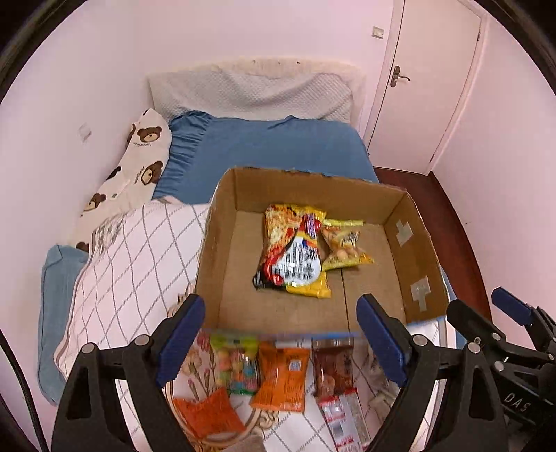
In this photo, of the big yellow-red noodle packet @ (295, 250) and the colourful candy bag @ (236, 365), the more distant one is the big yellow-red noodle packet.
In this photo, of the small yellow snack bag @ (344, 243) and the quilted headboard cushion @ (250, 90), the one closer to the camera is the small yellow snack bag.
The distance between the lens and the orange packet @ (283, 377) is 10.1 inches.
